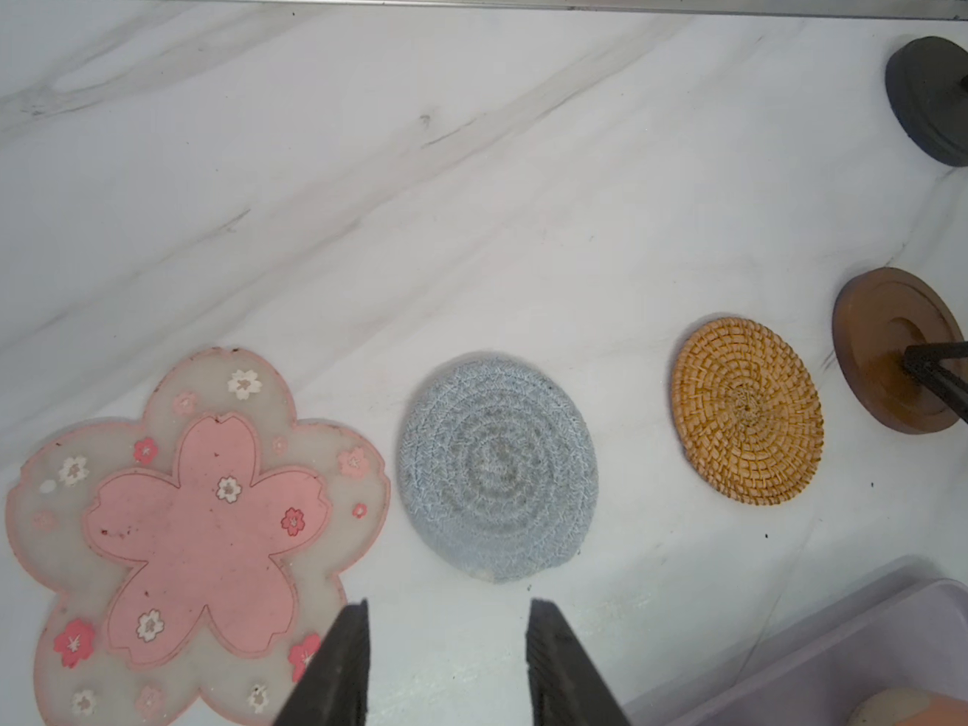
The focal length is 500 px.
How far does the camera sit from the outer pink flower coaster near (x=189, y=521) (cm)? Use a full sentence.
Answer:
The z-distance from the camera to the outer pink flower coaster near (x=189, y=521) is 22cm.
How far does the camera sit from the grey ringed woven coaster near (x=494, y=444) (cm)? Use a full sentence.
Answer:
The z-distance from the camera to the grey ringed woven coaster near (x=494, y=444) is 26cm.
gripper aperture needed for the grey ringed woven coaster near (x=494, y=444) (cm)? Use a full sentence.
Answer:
A grasp on the grey ringed woven coaster near (x=494, y=444) requires a jaw opening of about 11cm.
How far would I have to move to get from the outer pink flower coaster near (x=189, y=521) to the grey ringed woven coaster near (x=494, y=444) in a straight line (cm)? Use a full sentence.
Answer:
In the real scene, the outer pink flower coaster near (x=189, y=521) and the grey ringed woven coaster near (x=494, y=444) are separated by 14cm, point to point.
